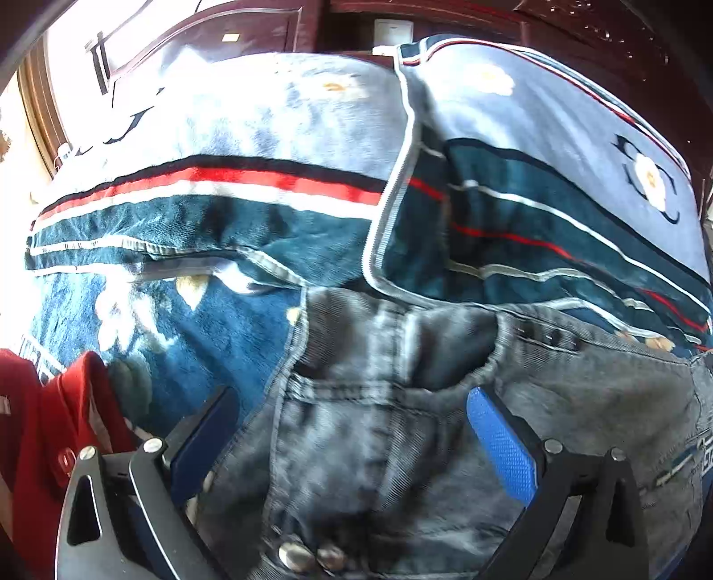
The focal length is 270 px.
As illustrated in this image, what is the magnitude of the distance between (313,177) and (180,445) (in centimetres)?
16.9

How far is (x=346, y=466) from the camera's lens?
0.424 feet

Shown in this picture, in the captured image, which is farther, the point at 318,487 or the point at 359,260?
the point at 359,260

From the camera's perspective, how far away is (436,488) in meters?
0.128

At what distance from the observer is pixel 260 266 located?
7.50 inches

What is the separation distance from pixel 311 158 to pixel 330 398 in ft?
0.509

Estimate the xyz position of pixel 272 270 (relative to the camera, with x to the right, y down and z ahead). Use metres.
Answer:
(-0.057, -0.026, 0.189)

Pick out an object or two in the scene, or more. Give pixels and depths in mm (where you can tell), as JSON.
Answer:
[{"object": "gray pants", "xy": [446, 402], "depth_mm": 146}, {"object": "bed", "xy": [214, 330], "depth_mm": 202}, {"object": "red cloth", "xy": [49, 437]}]

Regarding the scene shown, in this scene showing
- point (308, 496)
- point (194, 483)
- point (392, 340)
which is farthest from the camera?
point (392, 340)

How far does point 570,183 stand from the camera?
190 mm

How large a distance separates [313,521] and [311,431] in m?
0.052

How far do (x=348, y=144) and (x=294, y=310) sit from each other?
0.130 metres

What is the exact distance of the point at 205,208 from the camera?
0.177 m

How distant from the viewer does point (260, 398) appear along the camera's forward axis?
0.175 m

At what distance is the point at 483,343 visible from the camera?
6.22 inches

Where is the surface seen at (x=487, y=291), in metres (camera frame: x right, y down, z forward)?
(0.113, -0.013, 0.210)

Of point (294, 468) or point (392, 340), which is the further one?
point (392, 340)

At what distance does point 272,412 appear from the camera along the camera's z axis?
146mm
